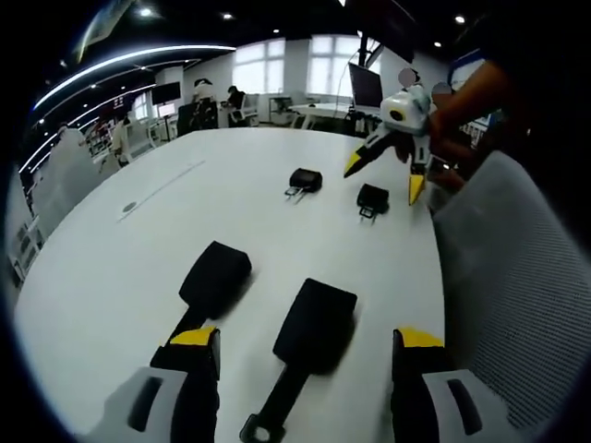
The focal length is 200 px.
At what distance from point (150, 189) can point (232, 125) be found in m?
4.41

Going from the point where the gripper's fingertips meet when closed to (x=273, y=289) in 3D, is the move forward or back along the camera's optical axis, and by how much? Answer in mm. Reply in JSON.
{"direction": "forward", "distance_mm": 70}

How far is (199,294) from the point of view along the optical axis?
0.15 meters

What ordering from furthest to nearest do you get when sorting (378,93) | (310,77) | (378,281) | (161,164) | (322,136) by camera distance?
(310,77) → (378,93) → (322,136) → (161,164) → (378,281)

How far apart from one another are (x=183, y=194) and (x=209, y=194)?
2.45 inches

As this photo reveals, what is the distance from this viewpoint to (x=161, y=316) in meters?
0.15

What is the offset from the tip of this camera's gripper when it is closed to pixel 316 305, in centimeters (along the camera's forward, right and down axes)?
(2.9, 0.5, -0.5)

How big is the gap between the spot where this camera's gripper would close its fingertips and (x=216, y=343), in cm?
5.9

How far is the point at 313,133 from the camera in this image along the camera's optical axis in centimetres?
66.6

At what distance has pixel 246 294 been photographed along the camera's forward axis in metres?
0.18

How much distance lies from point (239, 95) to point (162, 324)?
15.484 feet

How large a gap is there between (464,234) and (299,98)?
110.01 inches

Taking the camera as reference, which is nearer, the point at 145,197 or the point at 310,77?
the point at 145,197

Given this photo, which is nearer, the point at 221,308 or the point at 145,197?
the point at 221,308

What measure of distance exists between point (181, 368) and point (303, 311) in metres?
0.10

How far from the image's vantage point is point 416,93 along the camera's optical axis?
205mm

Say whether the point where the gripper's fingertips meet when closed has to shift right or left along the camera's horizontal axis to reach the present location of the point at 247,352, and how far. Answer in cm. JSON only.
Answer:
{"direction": "left", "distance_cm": 5.1}

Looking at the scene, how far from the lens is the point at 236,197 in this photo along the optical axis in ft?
1.01

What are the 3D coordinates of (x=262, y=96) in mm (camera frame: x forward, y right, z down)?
(3903, -1050, -3482)

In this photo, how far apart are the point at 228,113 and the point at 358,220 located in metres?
4.70

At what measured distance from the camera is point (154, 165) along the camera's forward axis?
46.7 centimetres

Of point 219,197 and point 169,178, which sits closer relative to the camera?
point 219,197

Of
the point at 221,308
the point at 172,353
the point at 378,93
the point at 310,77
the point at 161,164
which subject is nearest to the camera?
the point at 172,353

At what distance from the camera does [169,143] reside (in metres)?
0.69

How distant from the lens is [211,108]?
8.442ft

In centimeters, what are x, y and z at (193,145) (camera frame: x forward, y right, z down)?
(59.2, -41.8, -34.0)

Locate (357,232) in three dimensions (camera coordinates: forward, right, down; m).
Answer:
(0.253, 0.070, -0.005)
